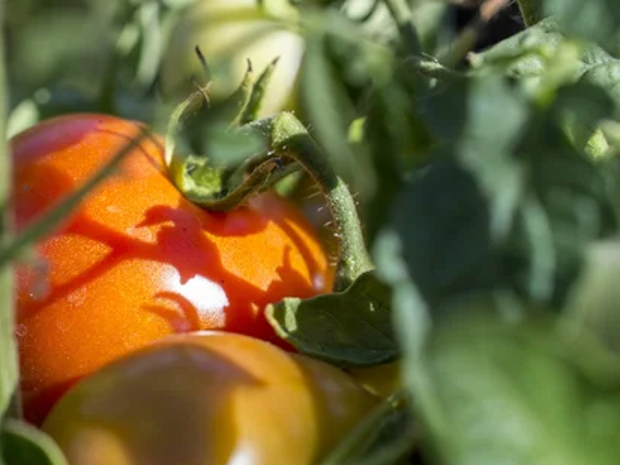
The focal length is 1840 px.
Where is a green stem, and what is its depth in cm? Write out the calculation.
Position in the image: (334, 189)
Edge pixels: (281, 113), (365, 270)
Span in the image = sqrt((365 - 281)^2 + (270 - 113)^2) = 178 px
Physical span: about 3.6 cm
Distance from the camera = focal length * physical span / span in the image = 1840 * 3.6 / 178 = 37.2 cm
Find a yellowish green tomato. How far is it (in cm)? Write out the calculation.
Position in the image: (204, 431)
Edge pixels: (63, 452), (376, 404)
Span in the image = sqrt((376 - 63)^2 + (452 - 404)^2) = 317 px
Physical span: about 5.5 cm
Distance from the camera = focal length * physical span / span in the image = 1840 * 5.5 / 317 = 31.9 cm
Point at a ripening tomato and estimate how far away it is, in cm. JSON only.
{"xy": [131, 255], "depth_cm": 37.2}
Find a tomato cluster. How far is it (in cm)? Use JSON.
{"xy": [164, 335], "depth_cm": 36.8}
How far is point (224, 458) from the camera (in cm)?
31.4
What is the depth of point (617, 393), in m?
0.272
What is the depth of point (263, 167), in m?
0.375
